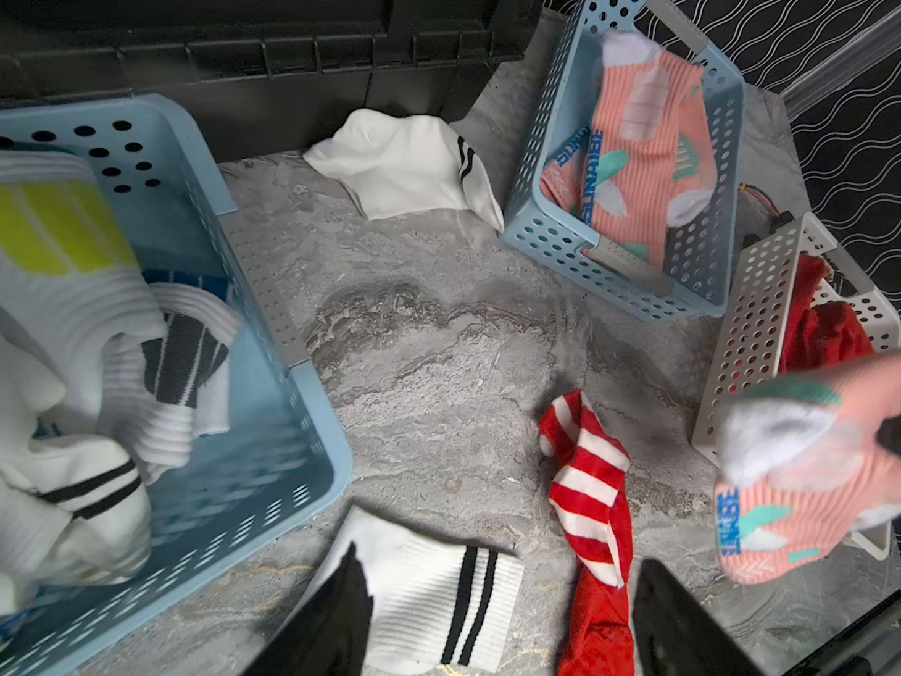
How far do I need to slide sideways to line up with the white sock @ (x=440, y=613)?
Left by 0.043 metres.
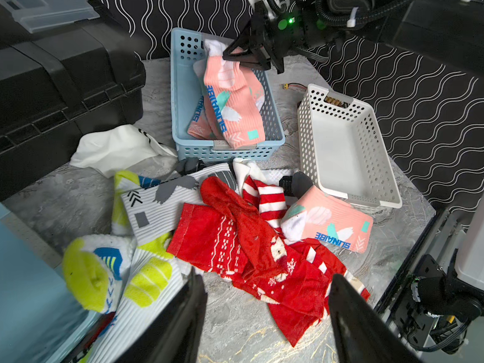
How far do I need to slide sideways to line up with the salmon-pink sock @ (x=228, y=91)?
Left by 0.080 metres.
